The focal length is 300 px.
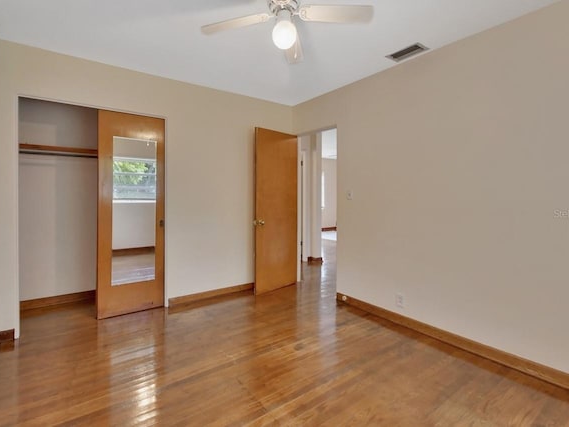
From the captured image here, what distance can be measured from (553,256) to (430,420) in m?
1.39

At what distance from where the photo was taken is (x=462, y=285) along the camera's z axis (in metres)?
2.58

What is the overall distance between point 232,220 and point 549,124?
10.4ft

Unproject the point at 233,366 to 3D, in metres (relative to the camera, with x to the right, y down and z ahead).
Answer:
(-0.38, 1.12, 2.23)

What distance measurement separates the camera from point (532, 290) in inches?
86.6

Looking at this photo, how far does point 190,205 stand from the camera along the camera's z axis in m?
3.59

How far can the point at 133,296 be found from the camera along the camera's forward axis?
330 centimetres

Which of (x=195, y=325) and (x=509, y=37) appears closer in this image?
(x=509, y=37)

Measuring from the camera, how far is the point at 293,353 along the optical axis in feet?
7.96

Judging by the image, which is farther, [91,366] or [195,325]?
[195,325]

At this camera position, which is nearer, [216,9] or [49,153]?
[216,9]

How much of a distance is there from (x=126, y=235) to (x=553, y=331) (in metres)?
3.76

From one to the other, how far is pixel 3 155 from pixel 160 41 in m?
1.65

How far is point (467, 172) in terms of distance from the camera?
2.54 m

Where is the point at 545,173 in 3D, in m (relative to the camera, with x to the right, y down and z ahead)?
(1.81, -0.28, 2.13)

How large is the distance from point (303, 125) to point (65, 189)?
3037 mm

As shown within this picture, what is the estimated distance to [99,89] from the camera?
9.81ft

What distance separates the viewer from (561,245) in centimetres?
207

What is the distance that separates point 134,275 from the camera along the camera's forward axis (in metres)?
3.30

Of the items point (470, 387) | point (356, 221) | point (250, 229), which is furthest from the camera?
point (250, 229)

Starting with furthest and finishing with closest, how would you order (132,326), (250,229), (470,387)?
(250,229) > (132,326) > (470,387)

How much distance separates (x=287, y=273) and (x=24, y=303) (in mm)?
3052

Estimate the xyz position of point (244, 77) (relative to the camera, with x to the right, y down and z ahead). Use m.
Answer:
(-0.44, -1.50, 3.37)
